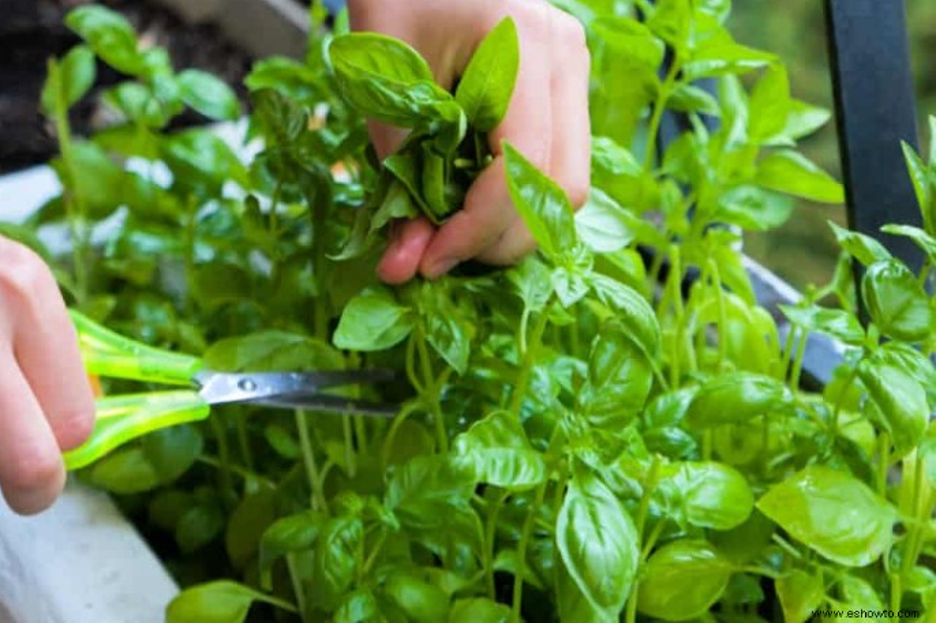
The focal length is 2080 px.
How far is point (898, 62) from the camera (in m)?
0.669
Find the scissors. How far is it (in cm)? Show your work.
Position in the image: (195, 391)
Opposite edges: (89, 372), (397, 405)
Size in the image = √((397 - 89)² + (405 - 372)²) = 310 px
True size ≈ 9.4 cm
Distance = focal length × true size / size in the image = 2080 × 9.4 / 310 = 63.1 cm
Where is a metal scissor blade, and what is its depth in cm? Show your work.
Position in the image: (279, 385)
Opposite edges: (198, 391), (395, 376)
Size in the image = √((395 - 198)² + (391 - 376)²) = 198 px
True size ≈ 6.1 cm
Distance = focal length × true size / size in the image = 2080 × 6.1 / 198 = 64.1 cm
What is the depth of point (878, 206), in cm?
67.2
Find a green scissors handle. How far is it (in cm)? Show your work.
Position in the image: (133, 405)
Opposite edges: (128, 441), (137, 341)
Size in the image = √((137 - 128)² + (441 - 341)²) = 100 px
True size ≈ 3.0 cm
Distance = focal length × true size / size in the image = 2080 × 3.0 / 100 = 62.4 cm
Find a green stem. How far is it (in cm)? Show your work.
Position in the image: (71, 192)
Opposite edges: (55, 59), (85, 301)
Size in the image = √((85 - 55)² + (301 - 59)²) = 244 px
True size ≈ 9.3 cm
Distance = focal length × true size / size in the image = 2080 × 9.3 / 244 = 79.3 cm
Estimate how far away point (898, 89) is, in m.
0.669
